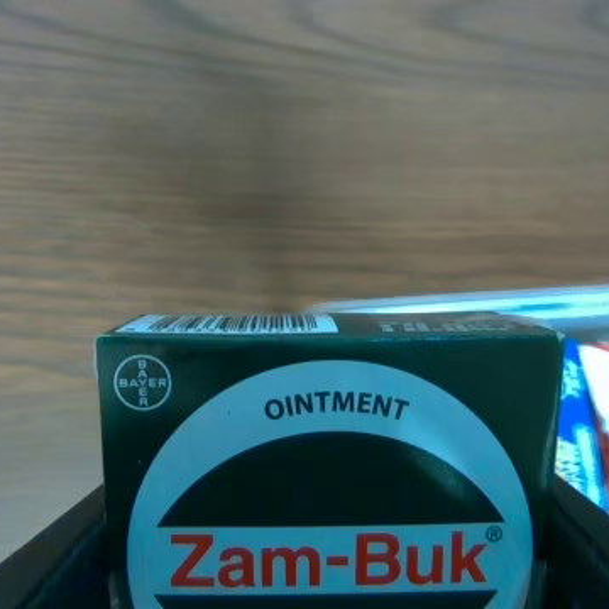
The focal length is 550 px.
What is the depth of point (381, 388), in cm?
7.1
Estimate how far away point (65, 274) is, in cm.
30.5
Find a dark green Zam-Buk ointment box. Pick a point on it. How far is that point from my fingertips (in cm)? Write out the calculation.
Where the fingertips would meet: at (311, 499), depth ≈ 9.5 cm
Dark green Zam-Buk ointment box: at (330, 440), depth ≈ 7.1 cm
Ahead = object depth - fingertip depth = 7.1 - 9.5 = -2.4 cm
Right of the fingertips ≈ 0.3 cm
Down from the fingertips ≈ -1.6 cm
Straight-line distance = √(ahead² + right² + down²) = √((-2.4)² + 0.3² + (-1.6)²) = 2.9 cm
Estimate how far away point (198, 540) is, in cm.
7.2
